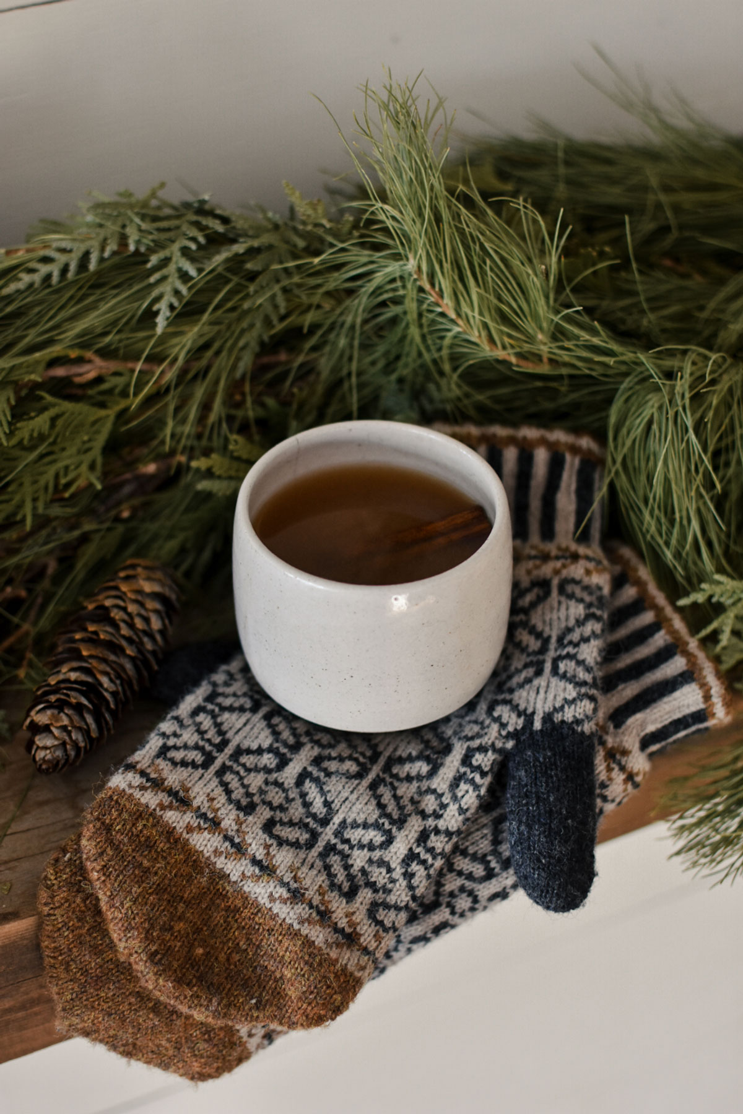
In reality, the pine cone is 33 mm wide.
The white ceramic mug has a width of 95 mm.
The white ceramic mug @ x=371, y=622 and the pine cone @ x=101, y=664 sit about 102 mm from each other.
